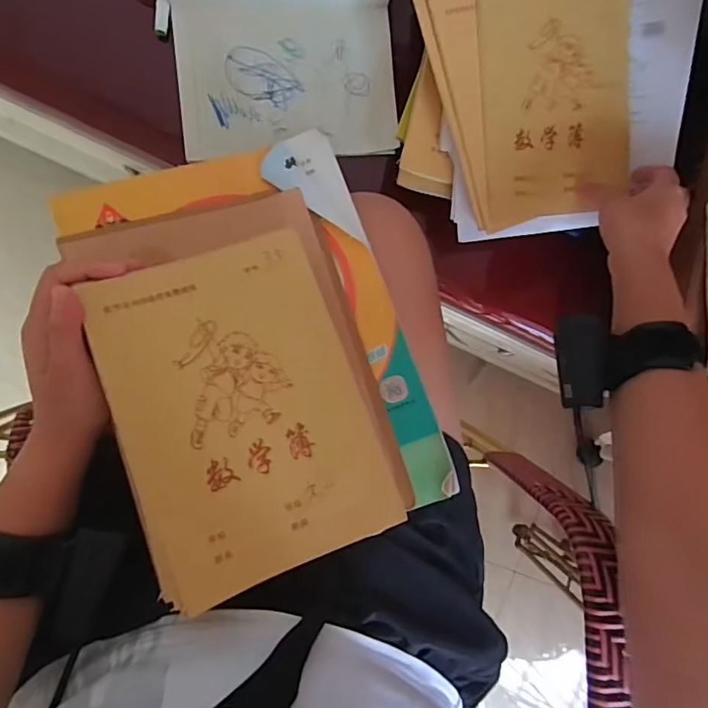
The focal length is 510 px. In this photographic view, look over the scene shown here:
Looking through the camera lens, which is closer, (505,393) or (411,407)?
(411,407)

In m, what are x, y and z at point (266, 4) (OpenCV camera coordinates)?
(-0.084, -0.336, 0.495)

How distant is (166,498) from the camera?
315 millimetres

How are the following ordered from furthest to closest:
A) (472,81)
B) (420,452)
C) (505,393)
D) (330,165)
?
(505,393)
(472,81)
(330,165)
(420,452)

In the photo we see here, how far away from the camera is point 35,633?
32.6cm

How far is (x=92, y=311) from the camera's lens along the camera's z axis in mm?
312

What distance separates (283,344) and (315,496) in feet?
0.33

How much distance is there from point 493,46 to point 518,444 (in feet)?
2.40

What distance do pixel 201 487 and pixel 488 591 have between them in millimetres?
941

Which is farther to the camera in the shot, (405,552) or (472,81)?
(472,81)

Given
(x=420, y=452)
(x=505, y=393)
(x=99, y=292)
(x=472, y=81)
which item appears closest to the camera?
(x=99, y=292)

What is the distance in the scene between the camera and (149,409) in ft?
1.05

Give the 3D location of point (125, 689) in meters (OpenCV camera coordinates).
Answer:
(-0.139, 0.205, 0.310)

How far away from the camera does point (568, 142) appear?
482 millimetres

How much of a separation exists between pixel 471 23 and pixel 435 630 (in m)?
0.50

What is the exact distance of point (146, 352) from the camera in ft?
1.06

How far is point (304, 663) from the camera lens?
0.32m

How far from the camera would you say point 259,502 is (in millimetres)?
327

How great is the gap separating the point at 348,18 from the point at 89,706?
0.60 meters

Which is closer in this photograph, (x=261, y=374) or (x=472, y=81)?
(x=261, y=374)

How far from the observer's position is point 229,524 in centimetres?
32.1

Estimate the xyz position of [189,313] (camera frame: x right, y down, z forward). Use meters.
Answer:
(-0.108, -0.026, 0.336)

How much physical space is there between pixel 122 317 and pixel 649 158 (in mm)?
505
